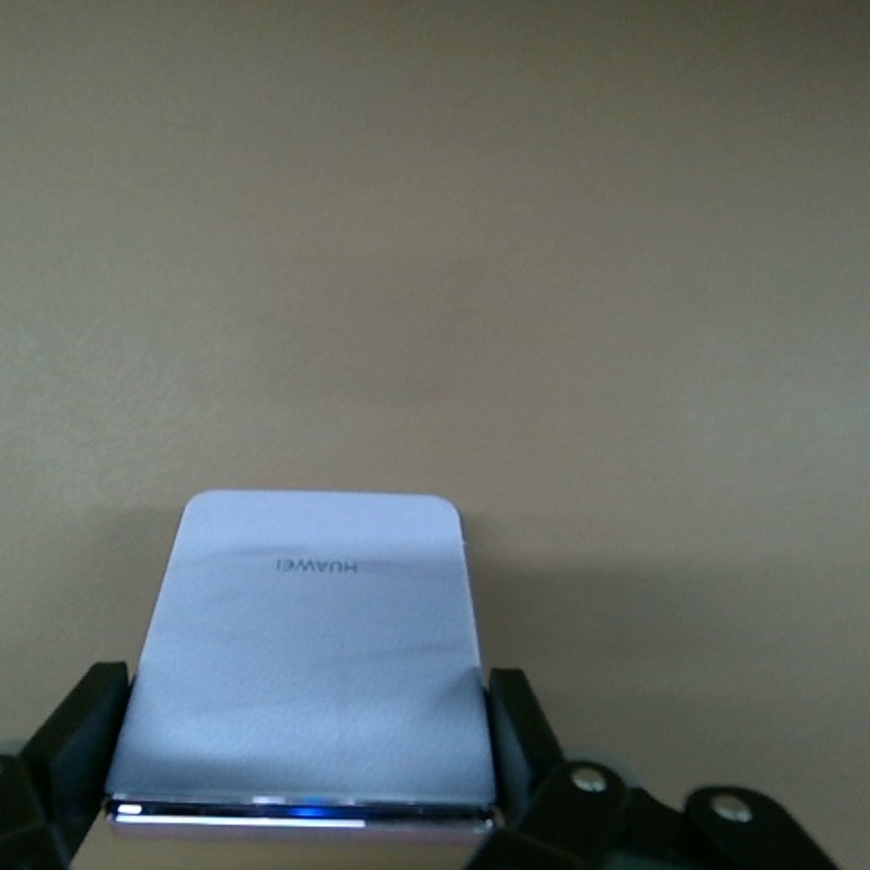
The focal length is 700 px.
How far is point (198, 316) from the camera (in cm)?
23.9
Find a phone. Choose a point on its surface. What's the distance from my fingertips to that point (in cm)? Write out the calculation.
Where the fingertips would meet: at (315, 693), depth ≈ 16.4 cm
Phone: at (310, 696), depth ≈ 14.0 cm
Forward = object depth − fingertip depth = 14.0 − 16.4 = -2.4 cm
Right of the fingertips ≈ 0.1 cm
Down from the fingertips ≈ -0.8 cm
Distance = √(forward² + right² + down²) = √((-2.4)² + 0.1² + (-0.8)²) = 2.5 cm
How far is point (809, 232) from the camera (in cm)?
25.4
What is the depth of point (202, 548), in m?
0.171
